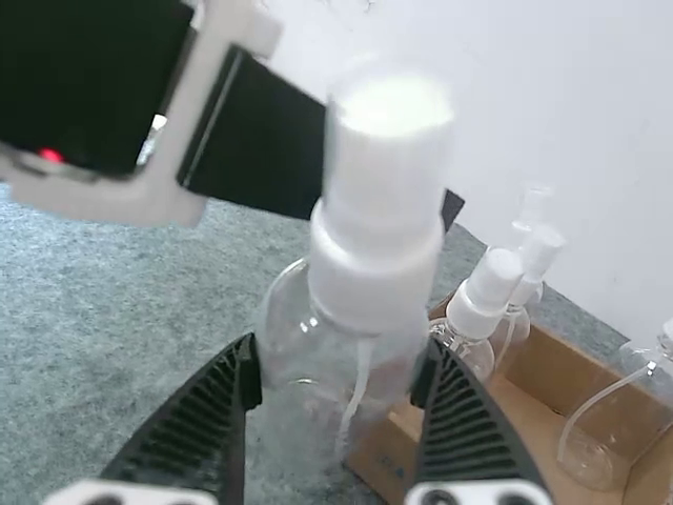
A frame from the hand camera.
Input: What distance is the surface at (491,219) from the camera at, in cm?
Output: Somewhere near 52.6 cm.
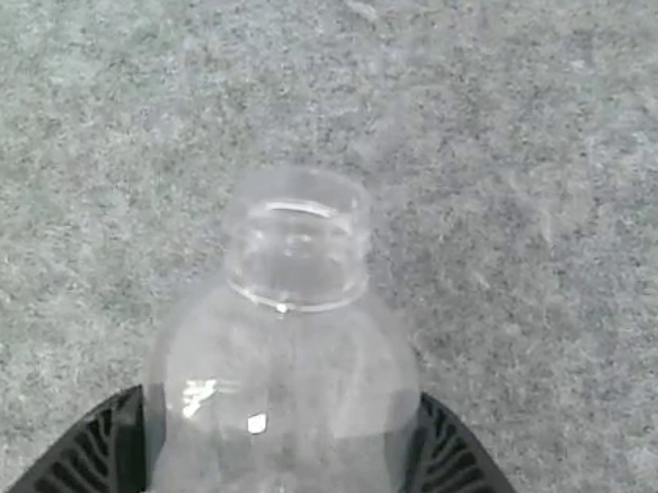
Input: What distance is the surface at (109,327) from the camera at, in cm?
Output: Somewhere near 22.0 cm.
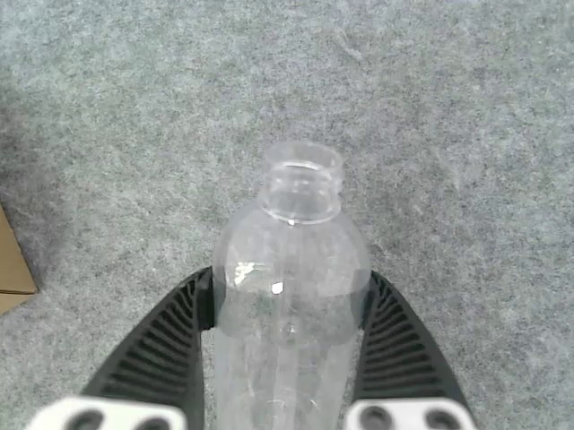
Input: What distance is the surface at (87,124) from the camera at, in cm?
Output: Somewhere near 24.4 cm.
